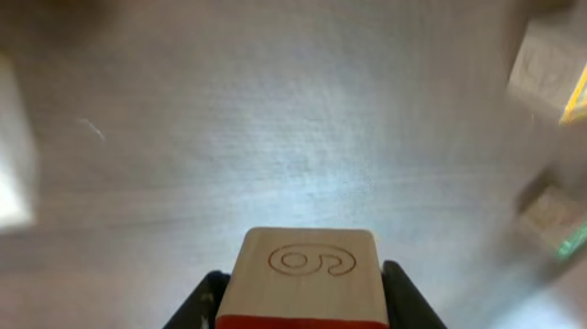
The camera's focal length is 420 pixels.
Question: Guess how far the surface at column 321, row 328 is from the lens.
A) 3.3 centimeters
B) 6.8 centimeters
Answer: B

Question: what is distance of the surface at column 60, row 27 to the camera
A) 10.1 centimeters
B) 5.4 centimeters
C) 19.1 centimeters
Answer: A

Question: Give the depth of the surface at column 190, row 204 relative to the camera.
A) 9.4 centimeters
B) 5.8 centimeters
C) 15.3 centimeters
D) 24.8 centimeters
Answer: C

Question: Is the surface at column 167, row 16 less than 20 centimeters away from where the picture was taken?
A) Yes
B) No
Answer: A

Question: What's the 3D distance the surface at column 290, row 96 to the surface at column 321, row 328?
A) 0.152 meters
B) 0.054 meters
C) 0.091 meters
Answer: C

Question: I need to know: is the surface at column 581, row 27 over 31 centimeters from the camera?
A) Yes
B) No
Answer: B

